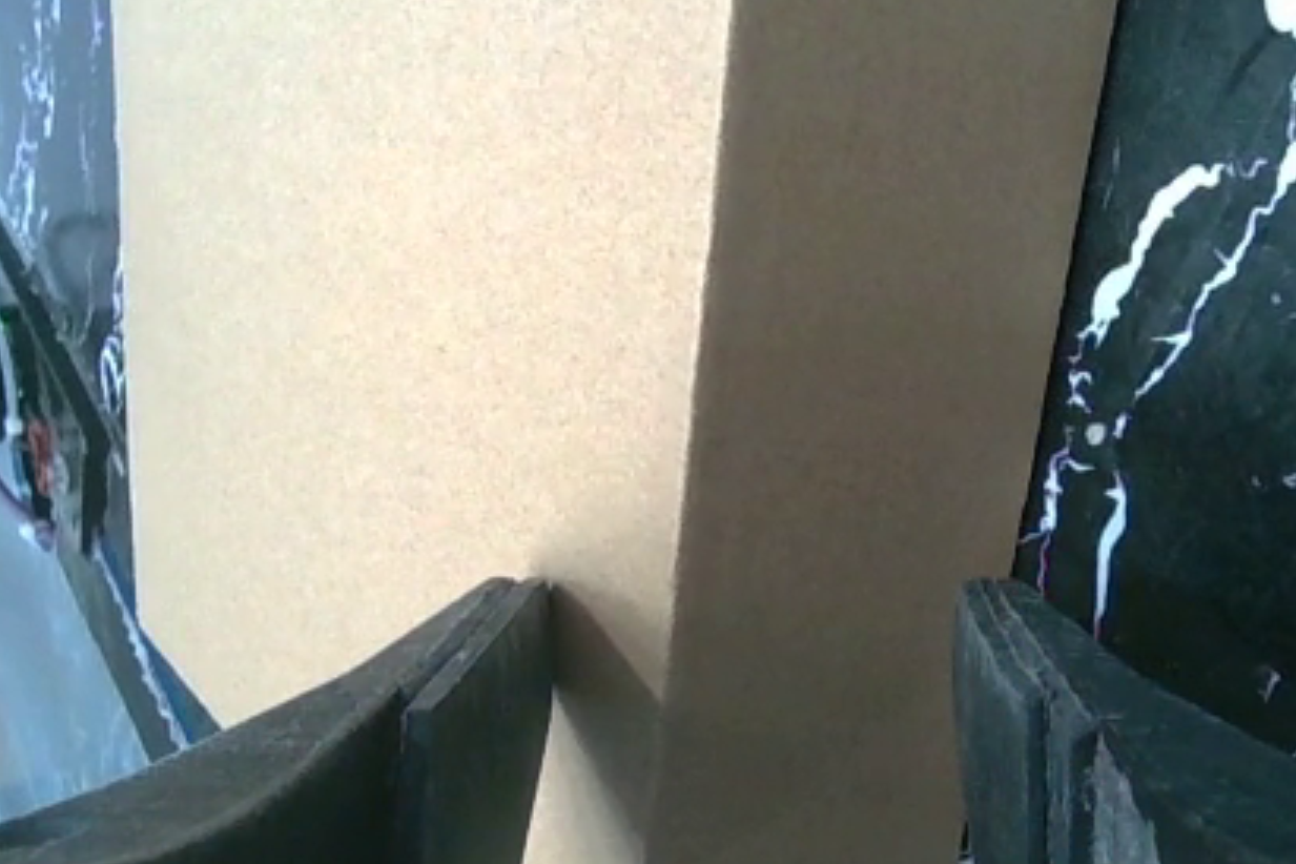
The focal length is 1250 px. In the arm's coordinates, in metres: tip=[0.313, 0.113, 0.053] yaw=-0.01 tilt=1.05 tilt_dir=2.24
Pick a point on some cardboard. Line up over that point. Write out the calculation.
Cardboard: at (610, 64)
Where the gripper would land: (751, 602)
Gap right in the image ≈ 0.000 m
Gap up in the image ≈ 0.060 m
Image right, in the arm's axes = (cos(yaw), sin(yaw)) = (cos(-0.01), sin(-0.01)) = (1.000, -0.010)
Image up, in the arm's axes = (-sin(yaw), cos(yaw)) = (0.010, 1.000)
Move = gap right × image right + gap up × image up = 0.000 × (1.000, -0.010) + 0.060 × (0.010, 1.000) = (0.001, 0.060) m
Goal = tip + move = (0.313, 0.113) + (0.001, 0.060) = (0.314, 0.173) m
Length of the move = √(0.001² + 0.060²) = 0.060 m
Lined up already (within 0.02 m)? 0.060 ≥ 0.02, so no
